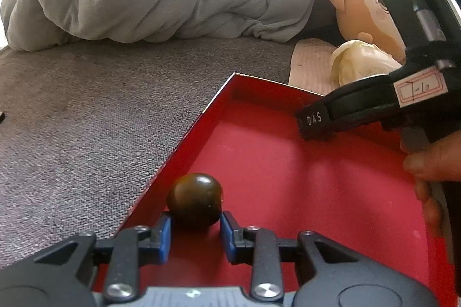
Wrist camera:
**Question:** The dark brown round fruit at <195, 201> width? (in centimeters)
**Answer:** 3.4 cm

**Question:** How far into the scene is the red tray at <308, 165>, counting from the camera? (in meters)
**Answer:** 0.207 m

